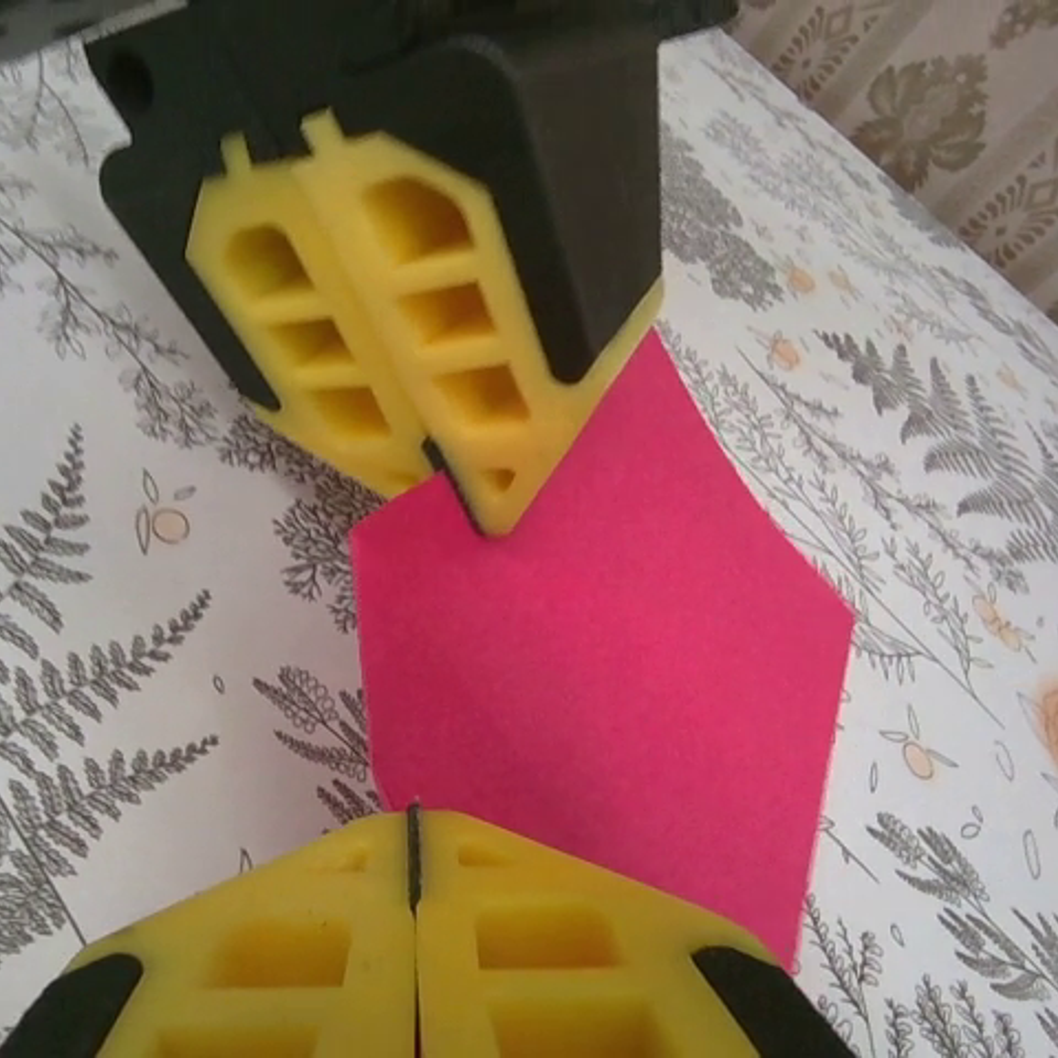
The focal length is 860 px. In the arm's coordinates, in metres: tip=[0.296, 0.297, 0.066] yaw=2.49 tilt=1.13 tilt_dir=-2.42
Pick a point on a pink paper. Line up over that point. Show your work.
Pink paper: at (605, 682)
Going straight down, the gripper lands at: (280, 953)
Error right in the picture ≈ 0.042 m
Error up in the picture ≈ 0.036 m
Picture right, in the arm's axes = (cos(yaw), sin(yaw)) = (cos(2.49), sin(2.49)) = (-0.795, 0.606)
Picture up, in the arm's axes = (-sin(yaw), cos(yaw)) = (-0.606, -0.795)
Move = error right * picture right + error up * picture up = 0.042 * (-0.795, 0.606) + 0.036 * (-0.606, -0.795) = (-0.055, -0.003) m
New position = tip + move = (0.296, 0.297) + (-0.055, -0.003) = (0.241, 0.294) m
Distance to move = sqrt((-0.055)^2 + (-0.003)^2) = 0.055 m
Lined up before moving (within 0.02 m)? 0.055 >= 0.02, so no
